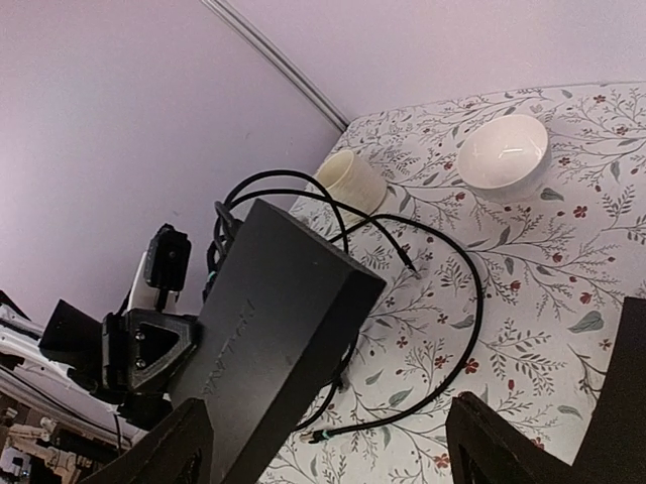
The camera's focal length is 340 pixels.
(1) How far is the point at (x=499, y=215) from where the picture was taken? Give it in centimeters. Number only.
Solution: 37.7
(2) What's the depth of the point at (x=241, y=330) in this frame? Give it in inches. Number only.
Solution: 7.1
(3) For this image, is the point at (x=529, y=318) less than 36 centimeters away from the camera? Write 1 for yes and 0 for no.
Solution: 1
